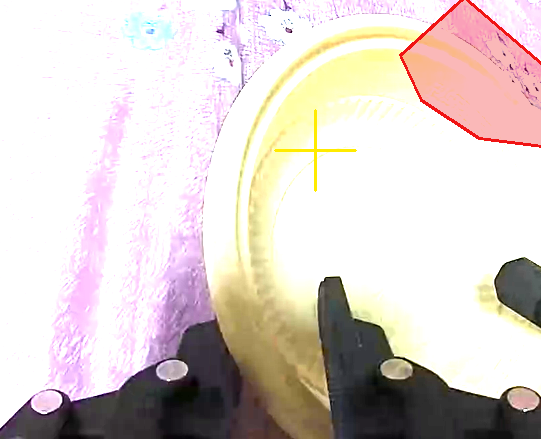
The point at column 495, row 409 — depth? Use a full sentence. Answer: The camera depth at the point at column 495, row 409 is 7.1 cm.
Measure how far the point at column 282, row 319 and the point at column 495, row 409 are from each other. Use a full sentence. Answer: The segment joining the point at column 282, row 319 and the point at column 495, row 409 has a length of 7.3 cm.
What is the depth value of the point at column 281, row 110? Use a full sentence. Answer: The point at column 281, row 110 lies at roughly 11.7 cm from the camera.
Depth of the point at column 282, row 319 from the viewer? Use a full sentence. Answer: The point at column 282, row 319 is at a depth of 13.0 cm.
